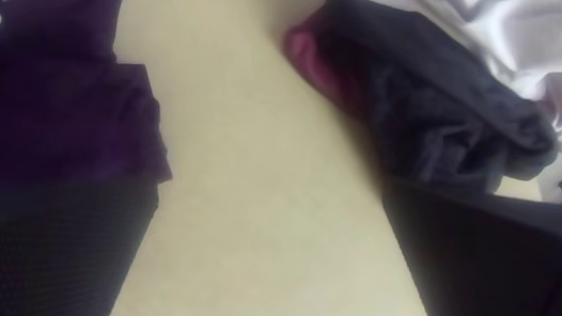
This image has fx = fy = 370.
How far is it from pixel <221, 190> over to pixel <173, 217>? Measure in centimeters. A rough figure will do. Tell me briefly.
About 4 centimetres.
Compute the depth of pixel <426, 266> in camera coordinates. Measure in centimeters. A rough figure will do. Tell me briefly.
Close to 9 centimetres.
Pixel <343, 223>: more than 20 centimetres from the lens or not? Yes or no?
yes
